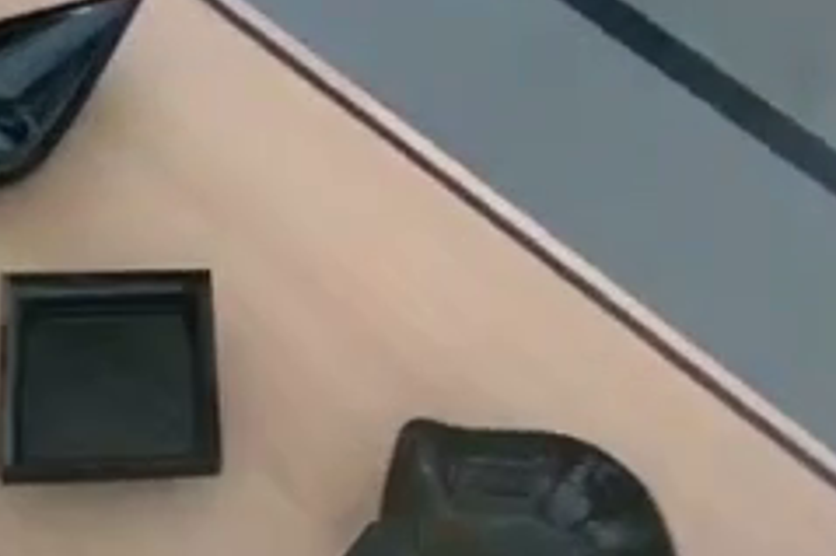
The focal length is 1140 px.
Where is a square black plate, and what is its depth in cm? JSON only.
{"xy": [106, 389], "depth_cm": 33.4}
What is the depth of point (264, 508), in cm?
34.2
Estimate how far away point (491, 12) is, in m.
1.620
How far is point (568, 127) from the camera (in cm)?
154.9
